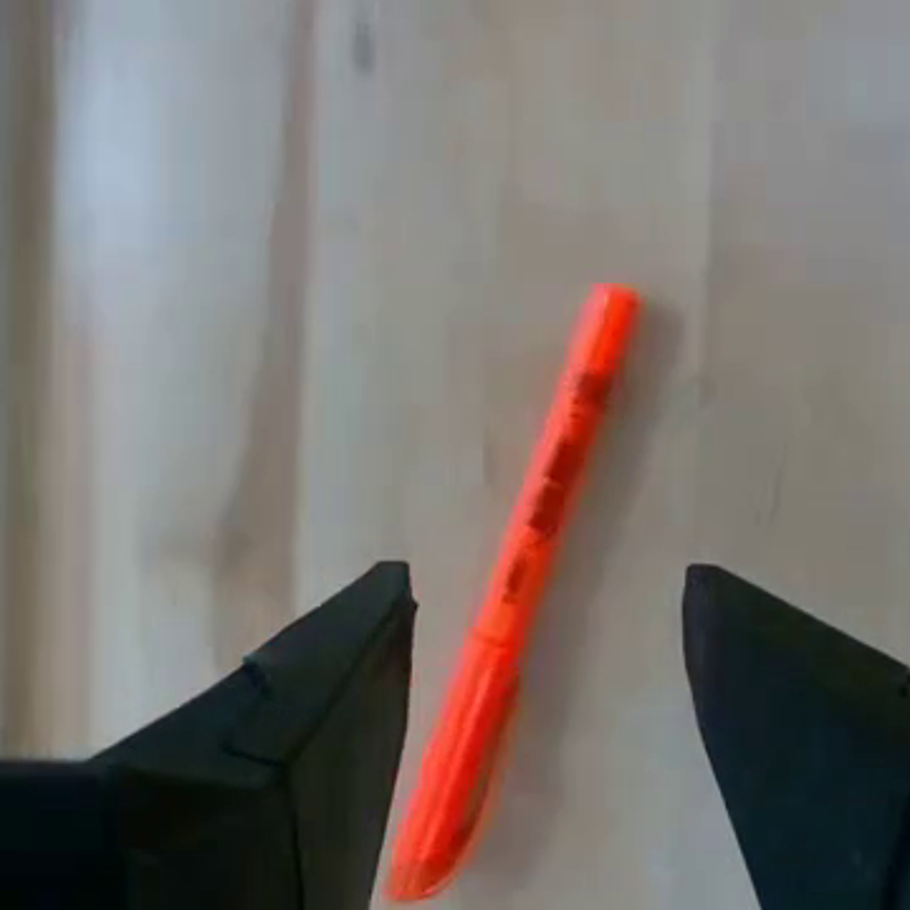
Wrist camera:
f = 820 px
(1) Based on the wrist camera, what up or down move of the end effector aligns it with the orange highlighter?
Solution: 5.8 centimeters down
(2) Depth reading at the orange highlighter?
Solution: 16.8 centimeters
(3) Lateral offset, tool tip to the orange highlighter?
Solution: 1.6 centimeters left
